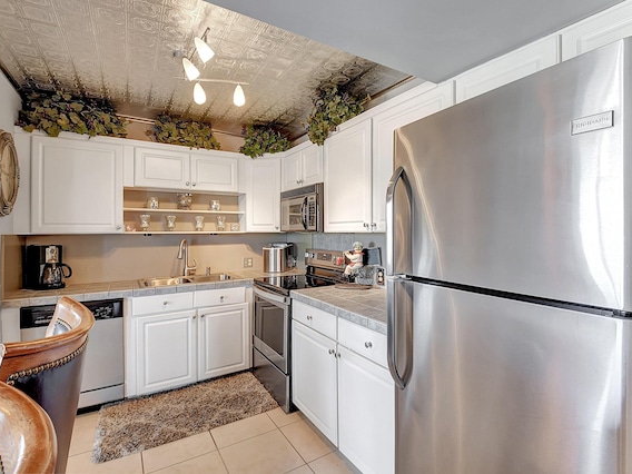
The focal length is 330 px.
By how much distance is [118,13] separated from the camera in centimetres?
172

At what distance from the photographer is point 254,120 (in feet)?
11.0

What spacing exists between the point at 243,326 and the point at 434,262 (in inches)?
92.2

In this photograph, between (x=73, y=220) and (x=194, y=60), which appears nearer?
(x=194, y=60)

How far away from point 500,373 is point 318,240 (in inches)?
100

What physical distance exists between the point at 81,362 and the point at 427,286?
1052 mm

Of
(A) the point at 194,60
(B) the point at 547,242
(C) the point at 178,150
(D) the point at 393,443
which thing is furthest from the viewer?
(C) the point at 178,150

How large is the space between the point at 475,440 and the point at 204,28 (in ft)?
7.31

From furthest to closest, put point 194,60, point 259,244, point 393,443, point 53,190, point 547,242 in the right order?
point 259,244
point 53,190
point 194,60
point 393,443
point 547,242

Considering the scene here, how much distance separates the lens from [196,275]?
11.5 feet

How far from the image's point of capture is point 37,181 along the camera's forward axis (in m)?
2.60

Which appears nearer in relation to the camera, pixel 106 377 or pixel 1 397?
pixel 1 397

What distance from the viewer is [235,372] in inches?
121

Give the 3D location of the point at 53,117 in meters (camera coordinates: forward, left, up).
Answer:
(2.60, 2.00, 0.92)

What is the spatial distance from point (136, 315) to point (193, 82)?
1849 mm

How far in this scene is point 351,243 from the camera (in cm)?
290

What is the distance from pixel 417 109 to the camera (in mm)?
1804

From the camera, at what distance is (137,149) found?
2.94 metres

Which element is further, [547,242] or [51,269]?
[51,269]

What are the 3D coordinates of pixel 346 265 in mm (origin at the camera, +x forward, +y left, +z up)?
(2759, -262, -238)

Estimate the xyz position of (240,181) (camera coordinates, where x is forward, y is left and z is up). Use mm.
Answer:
(3430, 770, 570)

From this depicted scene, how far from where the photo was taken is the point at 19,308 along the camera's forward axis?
7.56 ft

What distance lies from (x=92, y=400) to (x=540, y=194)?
307 centimetres
